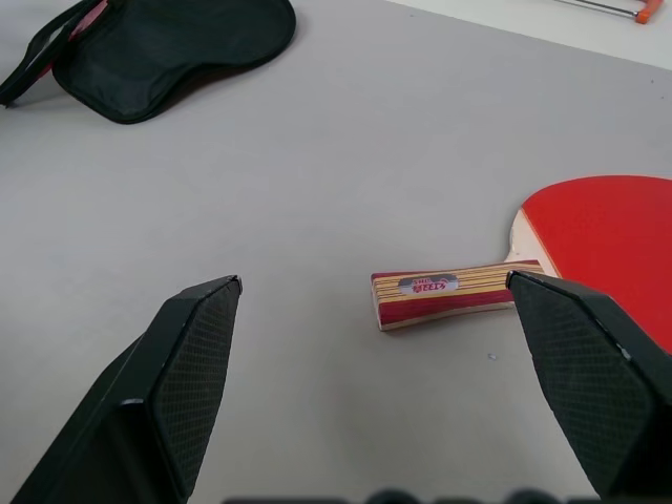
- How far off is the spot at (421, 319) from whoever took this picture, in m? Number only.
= 0.214
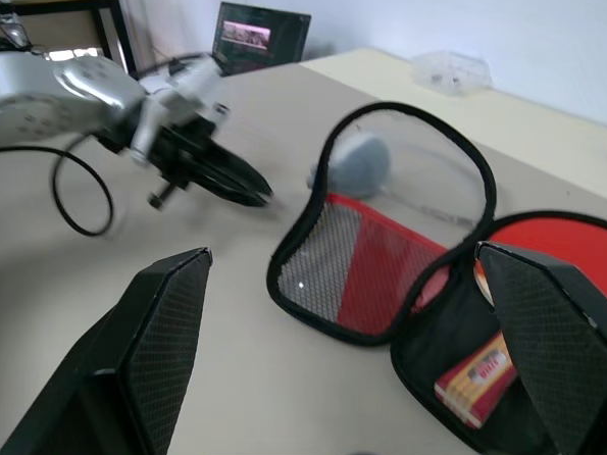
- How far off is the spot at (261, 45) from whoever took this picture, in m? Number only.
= 1.046
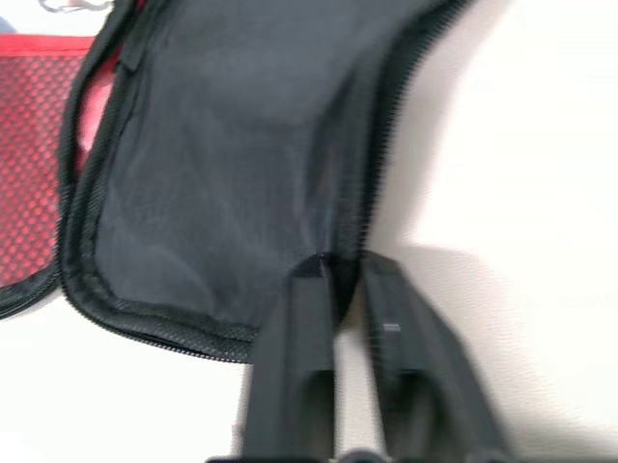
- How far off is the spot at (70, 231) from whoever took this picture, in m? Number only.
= 0.132
